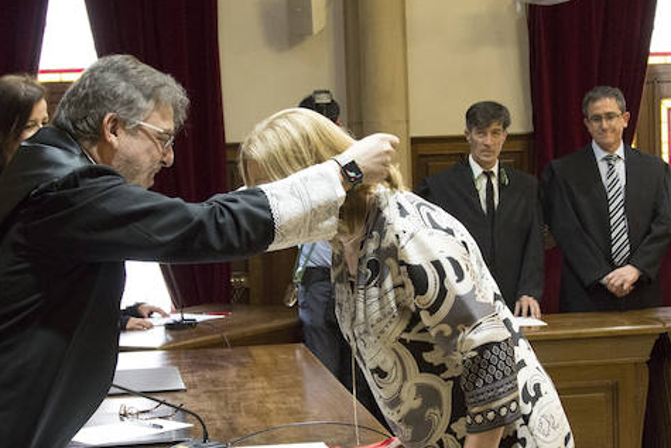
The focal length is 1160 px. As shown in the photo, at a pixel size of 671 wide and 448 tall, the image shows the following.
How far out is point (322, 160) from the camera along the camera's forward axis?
1.82 m

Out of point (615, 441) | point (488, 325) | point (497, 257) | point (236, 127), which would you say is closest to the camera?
point (488, 325)

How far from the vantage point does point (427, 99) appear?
22.6 ft

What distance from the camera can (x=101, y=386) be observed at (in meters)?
1.77

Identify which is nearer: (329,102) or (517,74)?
(329,102)

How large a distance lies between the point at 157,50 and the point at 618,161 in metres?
2.83

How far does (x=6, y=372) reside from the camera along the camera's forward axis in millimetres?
1657

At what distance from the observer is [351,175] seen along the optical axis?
1.72 meters

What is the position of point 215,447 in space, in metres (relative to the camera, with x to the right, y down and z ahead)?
(-0.21, 0.39, 2.02)

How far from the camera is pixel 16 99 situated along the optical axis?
3168 millimetres

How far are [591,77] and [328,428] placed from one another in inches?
199

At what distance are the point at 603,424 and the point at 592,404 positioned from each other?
0.09 meters

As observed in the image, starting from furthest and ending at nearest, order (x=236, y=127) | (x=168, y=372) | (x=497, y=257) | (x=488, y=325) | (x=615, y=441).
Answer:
1. (x=236, y=127)
2. (x=497, y=257)
3. (x=615, y=441)
4. (x=168, y=372)
5. (x=488, y=325)

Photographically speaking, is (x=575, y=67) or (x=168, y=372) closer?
(x=168, y=372)

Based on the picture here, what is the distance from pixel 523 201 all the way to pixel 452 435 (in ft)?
10.8

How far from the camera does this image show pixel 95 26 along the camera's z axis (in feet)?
21.2

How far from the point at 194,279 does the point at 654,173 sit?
274 centimetres

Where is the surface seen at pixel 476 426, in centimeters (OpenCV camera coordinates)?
(21, 30, 170)

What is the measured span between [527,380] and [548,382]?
10cm

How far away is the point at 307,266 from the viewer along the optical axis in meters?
4.65

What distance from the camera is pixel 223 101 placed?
6703 mm

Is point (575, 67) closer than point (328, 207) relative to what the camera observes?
No

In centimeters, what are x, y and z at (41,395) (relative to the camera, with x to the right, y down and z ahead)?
(-42, 25, 167)
